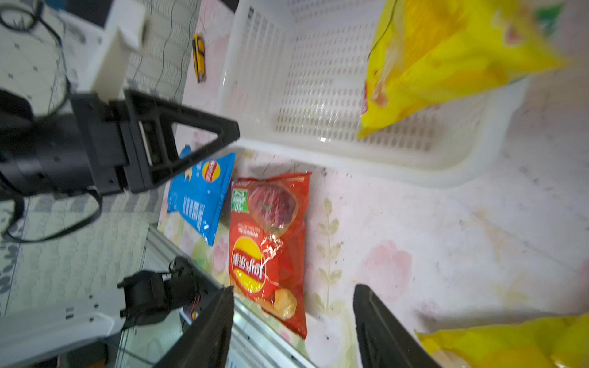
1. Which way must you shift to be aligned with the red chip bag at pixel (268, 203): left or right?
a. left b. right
a
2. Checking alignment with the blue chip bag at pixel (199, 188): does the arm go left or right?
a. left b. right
a
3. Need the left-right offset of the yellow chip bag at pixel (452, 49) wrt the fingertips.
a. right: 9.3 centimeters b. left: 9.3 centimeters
a
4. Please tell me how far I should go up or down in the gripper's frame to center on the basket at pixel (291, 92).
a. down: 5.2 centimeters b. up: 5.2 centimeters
b
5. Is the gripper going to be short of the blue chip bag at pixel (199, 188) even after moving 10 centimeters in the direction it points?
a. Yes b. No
a
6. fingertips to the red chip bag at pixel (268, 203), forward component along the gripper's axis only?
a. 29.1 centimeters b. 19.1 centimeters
b
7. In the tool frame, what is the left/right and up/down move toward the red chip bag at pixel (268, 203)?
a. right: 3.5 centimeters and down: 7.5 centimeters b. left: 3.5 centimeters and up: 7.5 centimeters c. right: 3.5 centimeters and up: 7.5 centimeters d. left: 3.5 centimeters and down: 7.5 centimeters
d
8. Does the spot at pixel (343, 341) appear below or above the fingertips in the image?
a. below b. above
a
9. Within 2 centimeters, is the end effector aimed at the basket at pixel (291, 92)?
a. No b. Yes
a
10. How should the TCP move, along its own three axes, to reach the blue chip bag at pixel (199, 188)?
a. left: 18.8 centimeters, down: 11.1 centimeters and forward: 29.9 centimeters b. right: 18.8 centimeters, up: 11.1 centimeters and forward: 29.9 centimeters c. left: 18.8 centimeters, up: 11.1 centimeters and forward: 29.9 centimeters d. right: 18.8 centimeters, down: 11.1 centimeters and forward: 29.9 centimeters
a
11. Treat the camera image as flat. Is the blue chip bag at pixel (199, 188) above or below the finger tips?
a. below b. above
b
